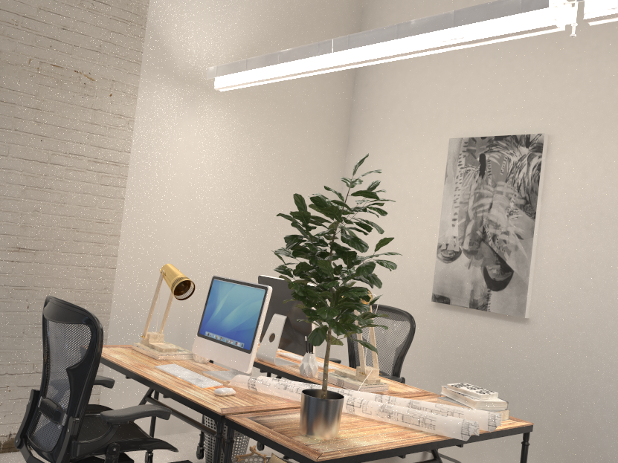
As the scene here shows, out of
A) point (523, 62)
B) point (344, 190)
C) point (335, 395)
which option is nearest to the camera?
point (335, 395)

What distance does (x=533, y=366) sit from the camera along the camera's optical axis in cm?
421

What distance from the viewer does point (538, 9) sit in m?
2.56

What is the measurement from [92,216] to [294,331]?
1511 mm

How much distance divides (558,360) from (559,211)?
921mm

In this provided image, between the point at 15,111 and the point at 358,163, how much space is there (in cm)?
234

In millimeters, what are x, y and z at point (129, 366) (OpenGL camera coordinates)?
(-890, -665, -3237)

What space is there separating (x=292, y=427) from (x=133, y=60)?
2.78 m

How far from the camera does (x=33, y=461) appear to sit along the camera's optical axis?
2.61m

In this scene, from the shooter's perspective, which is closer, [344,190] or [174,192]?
[174,192]

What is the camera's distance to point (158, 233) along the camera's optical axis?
4.47 m

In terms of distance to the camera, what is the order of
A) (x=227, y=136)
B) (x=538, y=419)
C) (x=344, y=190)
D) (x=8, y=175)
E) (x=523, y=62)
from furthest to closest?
1. (x=344, y=190)
2. (x=227, y=136)
3. (x=523, y=62)
4. (x=538, y=419)
5. (x=8, y=175)

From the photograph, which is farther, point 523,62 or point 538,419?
point 523,62

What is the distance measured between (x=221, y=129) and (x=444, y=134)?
5.36 feet

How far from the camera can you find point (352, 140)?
5.60m

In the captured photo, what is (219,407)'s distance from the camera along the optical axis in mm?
2671

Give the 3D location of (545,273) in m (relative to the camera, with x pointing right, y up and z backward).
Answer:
(1.49, -0.26, -4.21)

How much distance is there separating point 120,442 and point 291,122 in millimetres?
3144

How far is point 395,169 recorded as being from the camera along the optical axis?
521cm

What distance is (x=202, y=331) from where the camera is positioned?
3.39 meters

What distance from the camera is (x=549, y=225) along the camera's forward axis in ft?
13.8

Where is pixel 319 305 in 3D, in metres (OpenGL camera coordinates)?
(0.04, -0.28, -2.53)

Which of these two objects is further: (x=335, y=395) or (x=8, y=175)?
(x=8, y=175)
